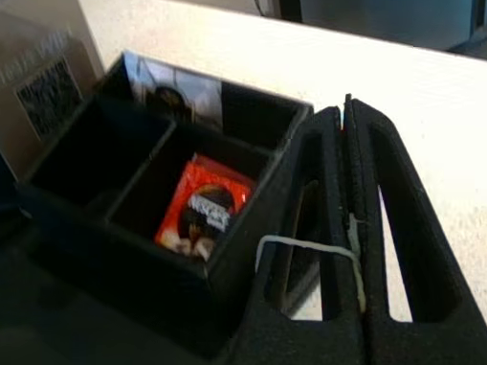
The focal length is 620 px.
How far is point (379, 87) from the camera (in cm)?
52.7
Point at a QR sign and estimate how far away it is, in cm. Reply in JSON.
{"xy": [50, 95], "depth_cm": 43.8}
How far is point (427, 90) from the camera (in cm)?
51.6
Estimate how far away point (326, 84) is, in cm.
54.1
